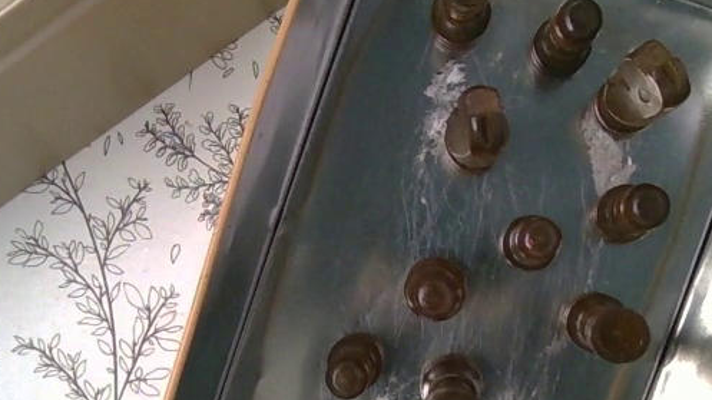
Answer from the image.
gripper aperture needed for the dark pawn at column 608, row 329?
13 mm
